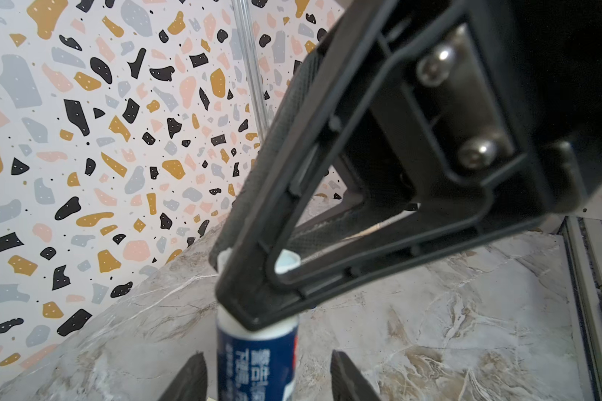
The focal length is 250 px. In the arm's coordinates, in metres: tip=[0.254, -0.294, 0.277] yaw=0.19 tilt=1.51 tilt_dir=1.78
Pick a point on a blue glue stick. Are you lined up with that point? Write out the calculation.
Blue glue stick: pixel (256, 382)
Where the gripper would land if it went straight down: below the picture
Error right in the picture ≈ 0.001 m
Error up in the picture ≈ -0.017 m (measured parallel to the ground, though from here the point appears above the landing spot)
Picture right, in the arm's axes = (cos(yaw), sin(yaw)) = (cos(0.19), sin(0.19)) = (0.982, 0.189)
Picture up, in the arm's axes = (-sin(yaw), cos(yaw)) = (-0.189, 0.982)
Move = error right × picture right + error up × picture up = 0.001 × (0.982, 0.189) + (-0.017) × (-0.189, 0.982) = (0.004, -0.017) m
New position = tip + move = (0.254, -0.294) + (0.004, -0.017) = (0.258, -0.311) m
Length of the move = √(0.004² + (-0.017)²) = 0.017 m
Lined up (within 0.02 m)? 0.017 < 0.02, so yes
